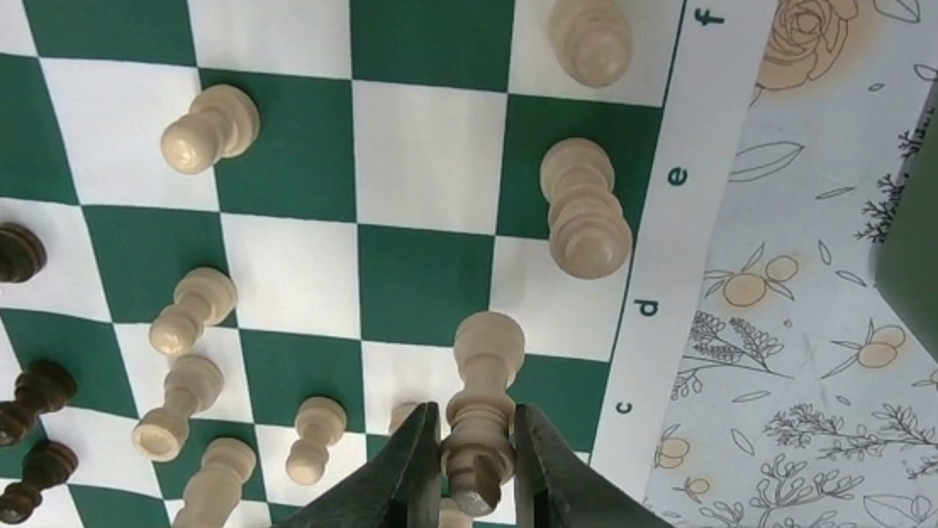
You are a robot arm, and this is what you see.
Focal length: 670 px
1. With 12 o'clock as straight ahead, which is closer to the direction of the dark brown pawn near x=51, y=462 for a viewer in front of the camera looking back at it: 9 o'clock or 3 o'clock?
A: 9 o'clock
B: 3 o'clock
B
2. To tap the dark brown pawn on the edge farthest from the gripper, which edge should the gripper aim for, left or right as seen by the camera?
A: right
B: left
B
